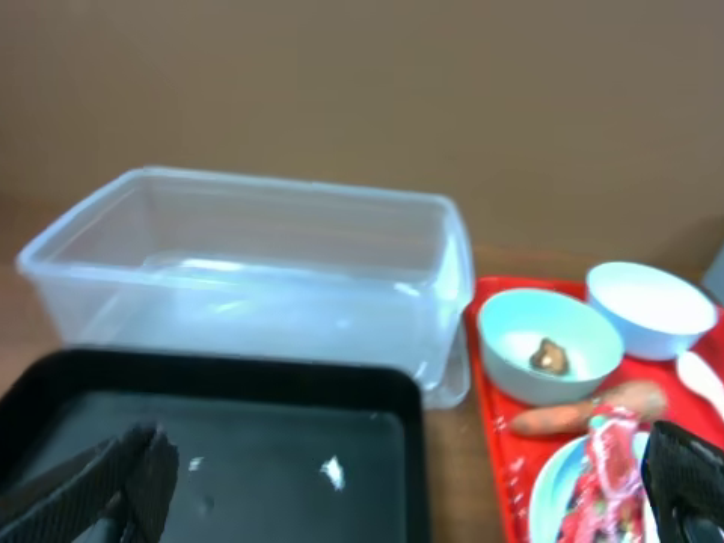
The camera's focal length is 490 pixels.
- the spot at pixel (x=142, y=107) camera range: 58.8 centimeters
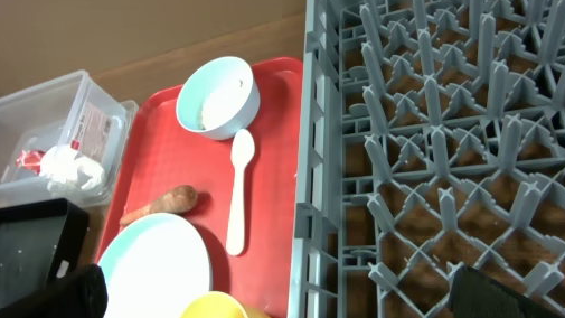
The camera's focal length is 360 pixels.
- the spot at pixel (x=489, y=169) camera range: 32.8 centimeters
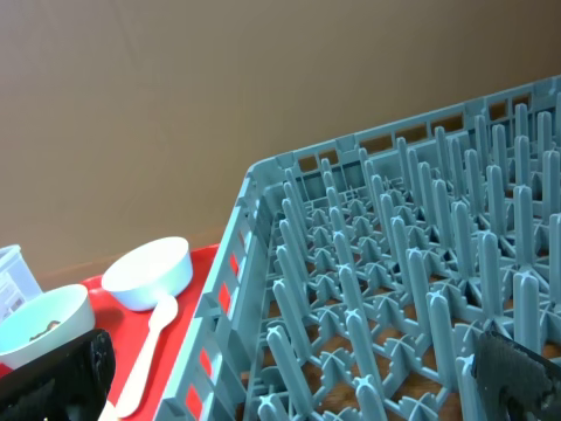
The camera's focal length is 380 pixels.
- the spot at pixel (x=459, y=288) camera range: 33.6 centimeters
